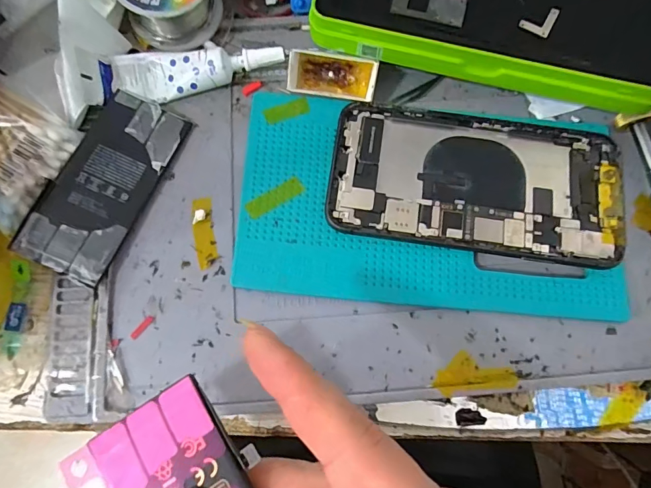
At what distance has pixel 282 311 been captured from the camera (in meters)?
0.210

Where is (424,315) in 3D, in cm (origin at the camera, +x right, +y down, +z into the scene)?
(5.0, 3.6, 21.0)

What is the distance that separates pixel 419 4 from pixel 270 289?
0.173 metres

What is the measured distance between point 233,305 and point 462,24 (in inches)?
7.52

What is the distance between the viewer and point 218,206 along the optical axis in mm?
224

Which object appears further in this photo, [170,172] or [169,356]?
[170,172]

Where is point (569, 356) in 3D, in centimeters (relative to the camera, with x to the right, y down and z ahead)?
(12.0, 5.6, 20.6)

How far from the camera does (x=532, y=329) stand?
21.0cm

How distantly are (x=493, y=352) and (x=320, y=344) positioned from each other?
0.279ft

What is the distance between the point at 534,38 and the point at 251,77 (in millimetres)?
156

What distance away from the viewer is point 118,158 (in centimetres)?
21.9

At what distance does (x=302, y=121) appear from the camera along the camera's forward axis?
0.232 m

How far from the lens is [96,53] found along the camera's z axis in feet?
0.744

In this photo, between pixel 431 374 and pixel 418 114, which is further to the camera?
pixel 418 114

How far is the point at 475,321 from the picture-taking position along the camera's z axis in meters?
0.210

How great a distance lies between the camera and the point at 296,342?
20.5 centimetres

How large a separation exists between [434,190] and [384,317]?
72mm

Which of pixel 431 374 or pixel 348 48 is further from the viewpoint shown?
pixel 348 48

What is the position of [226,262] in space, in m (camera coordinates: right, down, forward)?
(-0.051, 0.009, 0.216)

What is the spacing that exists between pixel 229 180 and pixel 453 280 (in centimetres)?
12.9

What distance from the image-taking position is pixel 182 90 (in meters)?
0.236
